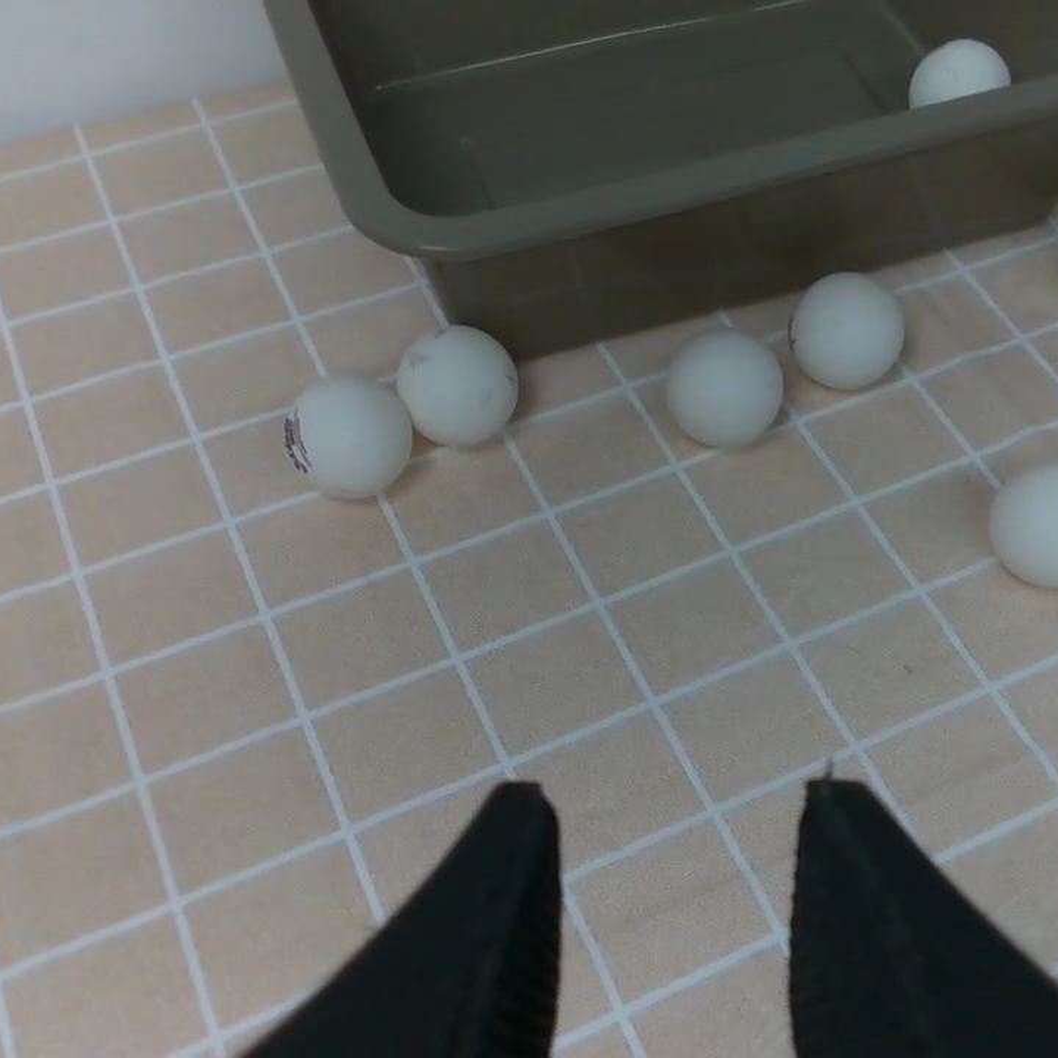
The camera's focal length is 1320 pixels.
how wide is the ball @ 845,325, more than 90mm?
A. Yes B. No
B
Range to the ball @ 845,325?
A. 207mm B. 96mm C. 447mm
C
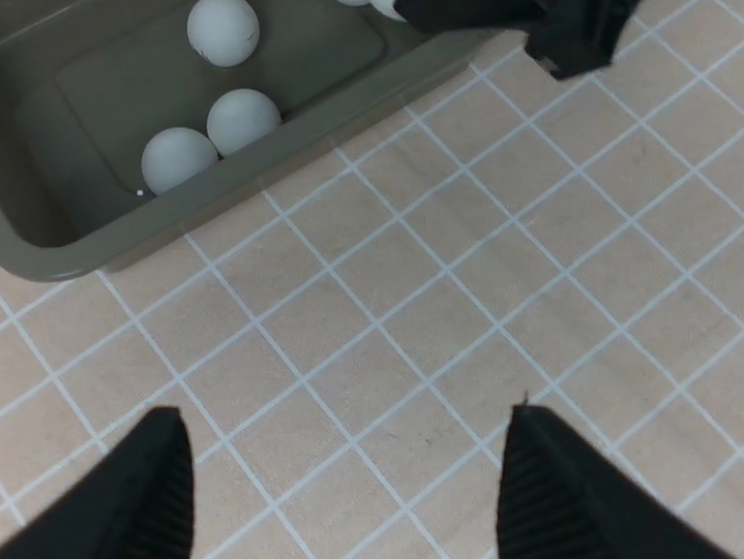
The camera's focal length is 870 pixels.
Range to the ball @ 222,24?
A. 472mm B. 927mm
A
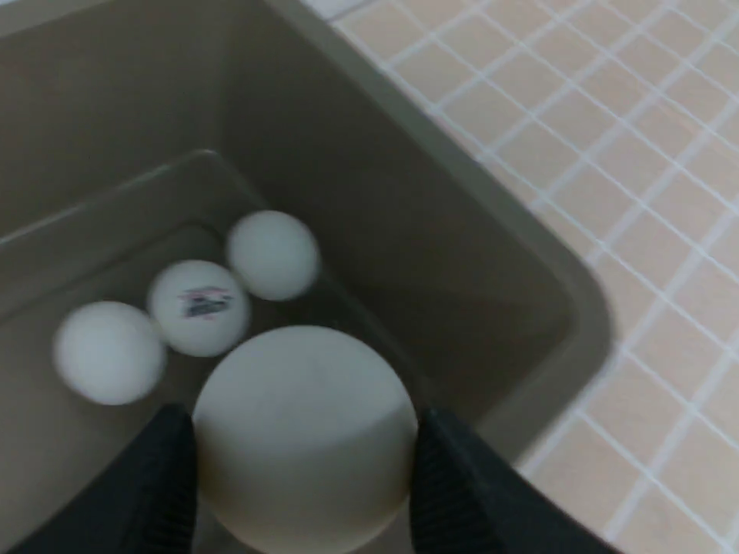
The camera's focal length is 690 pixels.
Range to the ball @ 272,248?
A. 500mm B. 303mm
B
